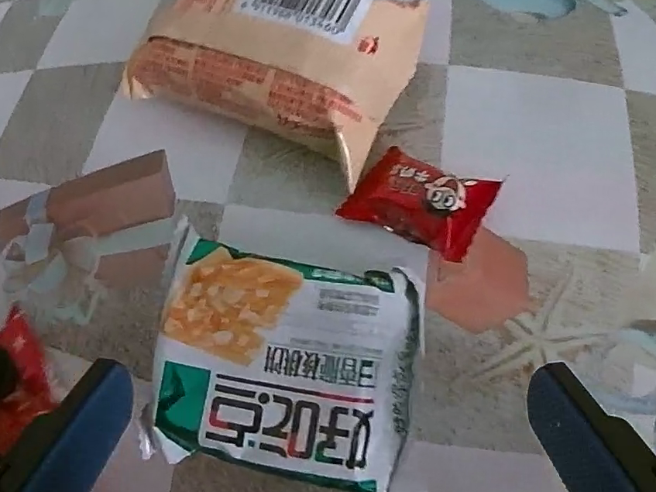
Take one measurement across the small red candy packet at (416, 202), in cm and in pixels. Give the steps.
Actual size ≈ 2.2 cm
Edges: (403, 237), (432, 165)
Size in pixels = √((432 - 403)² + (237 - 165)²) = 78 px
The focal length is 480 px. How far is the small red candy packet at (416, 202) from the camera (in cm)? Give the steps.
Distance = focal length · actual size / size in pixels = 480 · 2.2 / 78 = 13.5 cm
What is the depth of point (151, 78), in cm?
15.6
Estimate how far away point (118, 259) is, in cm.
15.4
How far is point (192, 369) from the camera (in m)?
0.110
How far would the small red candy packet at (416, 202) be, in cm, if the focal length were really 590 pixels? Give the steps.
Distance = focal length · actual size / size in pixels = 590 · 2.2 / 78 = 16.6 cm
